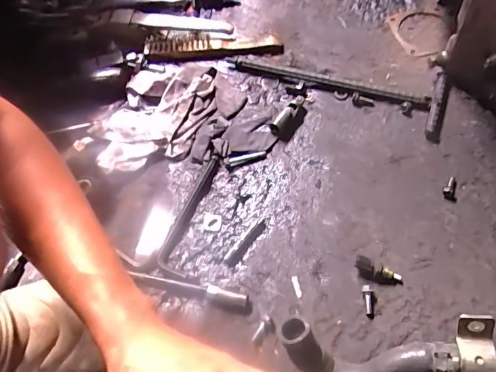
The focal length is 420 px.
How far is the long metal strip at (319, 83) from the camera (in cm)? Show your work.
Edge pixels: (231, 62), (430, 105)
Actual size ≈ 32.2 cm
Apparent size = √((430 − 231)² + (105 − 62)²) = 204 px
Depth = focal length × actual size ÷ apparent size = 420 × 32.2 ÷ 204 = 66.3 cm
